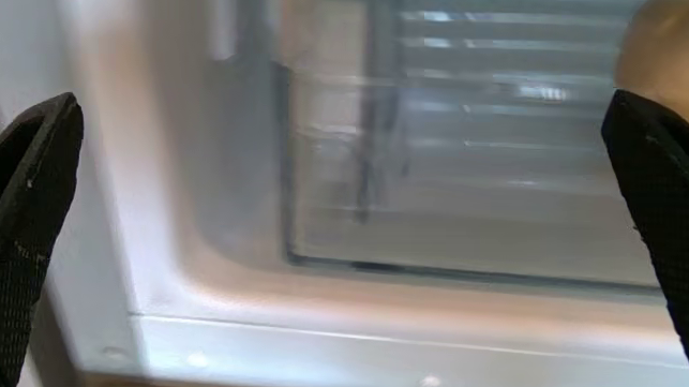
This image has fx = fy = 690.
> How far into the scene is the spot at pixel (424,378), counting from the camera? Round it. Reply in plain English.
The z-distance from the camera to the spot at pixel (424,378) is 27 cm.
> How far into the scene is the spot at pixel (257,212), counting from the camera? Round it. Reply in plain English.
The z-distance from the camera to the spot at pixel (257,212) is 27 cm.
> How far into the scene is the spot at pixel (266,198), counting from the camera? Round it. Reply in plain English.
The z-distance from the camera to the spot at pixel (266,198) is 28 cm.
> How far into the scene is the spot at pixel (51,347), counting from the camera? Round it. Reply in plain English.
The z-distance from the camera to the spot at pixel (51,347) is 27 cm.
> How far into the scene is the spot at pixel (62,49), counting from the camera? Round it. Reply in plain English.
The z-distance from the camera to the spot at pixel (62,49) is 21 cm.
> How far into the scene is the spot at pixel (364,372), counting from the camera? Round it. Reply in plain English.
The z-distance from the camera to the spot at pixel (364,372) is 27 cm.
